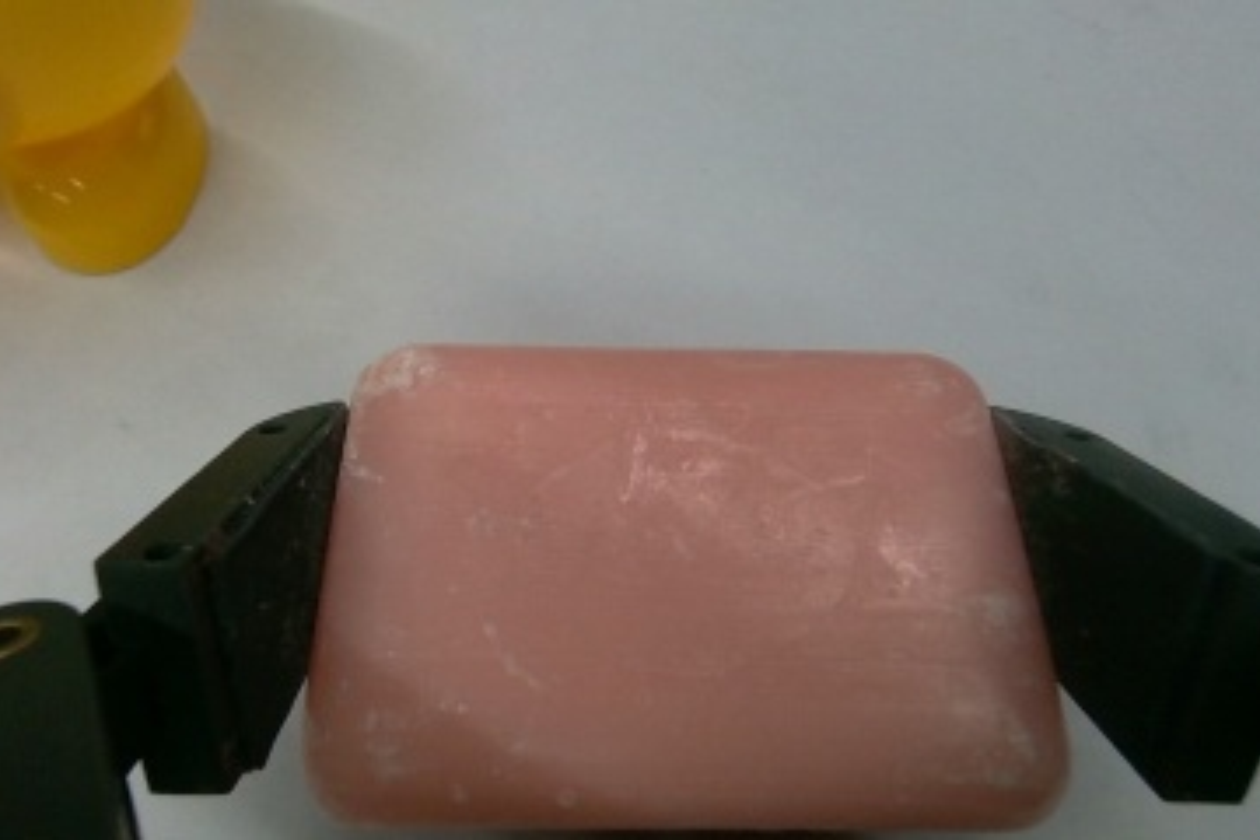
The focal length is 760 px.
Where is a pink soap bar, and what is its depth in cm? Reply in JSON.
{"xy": [684, 621], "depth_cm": 7.3}
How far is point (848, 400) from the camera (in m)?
0.08
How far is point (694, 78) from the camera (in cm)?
16.1
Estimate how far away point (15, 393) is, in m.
0.13
